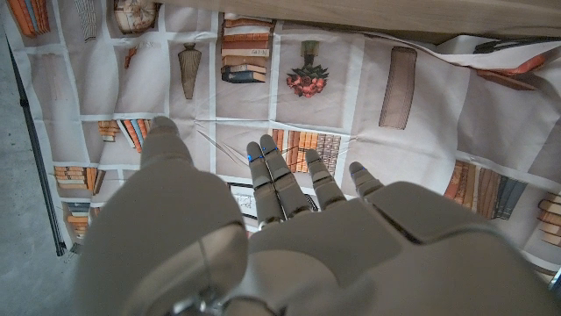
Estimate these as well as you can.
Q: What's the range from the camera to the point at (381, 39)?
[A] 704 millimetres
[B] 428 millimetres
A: B
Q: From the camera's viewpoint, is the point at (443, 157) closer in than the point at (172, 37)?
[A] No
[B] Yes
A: B
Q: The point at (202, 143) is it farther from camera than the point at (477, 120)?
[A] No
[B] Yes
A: B
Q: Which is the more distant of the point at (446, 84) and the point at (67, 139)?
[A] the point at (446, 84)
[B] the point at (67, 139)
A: B
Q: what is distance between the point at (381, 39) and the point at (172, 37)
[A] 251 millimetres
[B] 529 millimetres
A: B
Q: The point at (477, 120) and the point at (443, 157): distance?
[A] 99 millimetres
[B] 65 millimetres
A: A
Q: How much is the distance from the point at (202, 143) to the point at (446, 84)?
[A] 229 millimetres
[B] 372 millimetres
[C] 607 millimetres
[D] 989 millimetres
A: C
